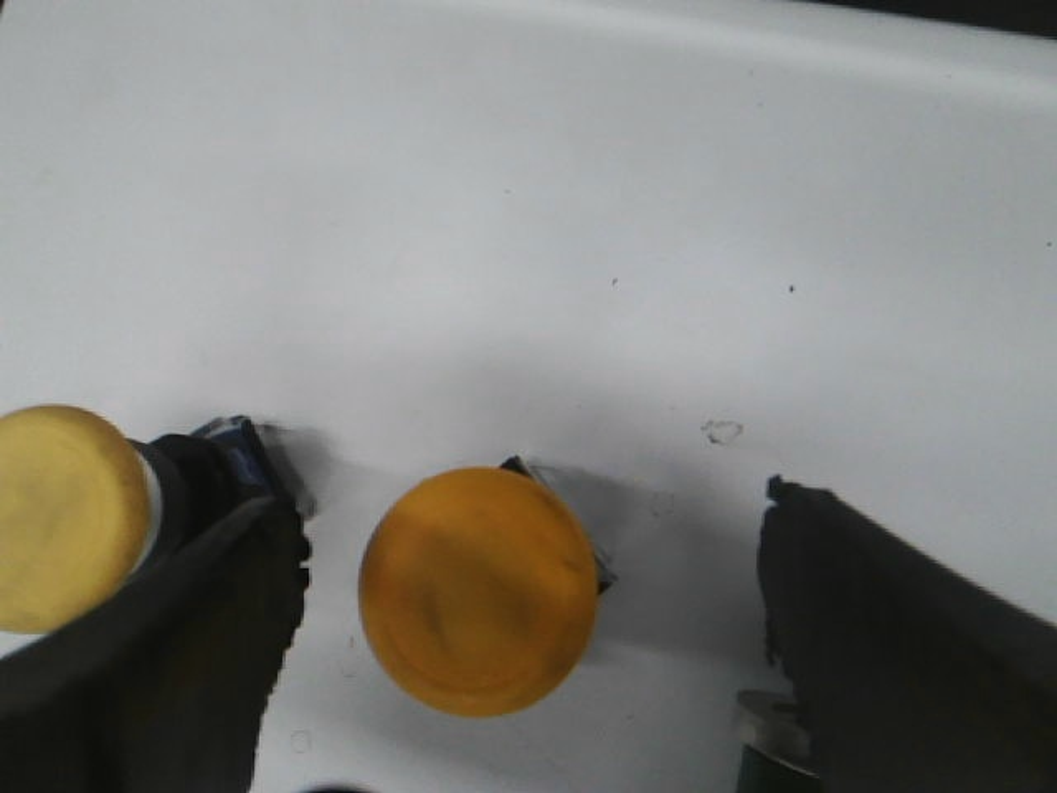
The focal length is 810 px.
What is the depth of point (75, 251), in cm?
21.8
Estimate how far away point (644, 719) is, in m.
0.185
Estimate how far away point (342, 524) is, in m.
0.199
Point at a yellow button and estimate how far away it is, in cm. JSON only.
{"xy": [479, 579], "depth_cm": 11.9}
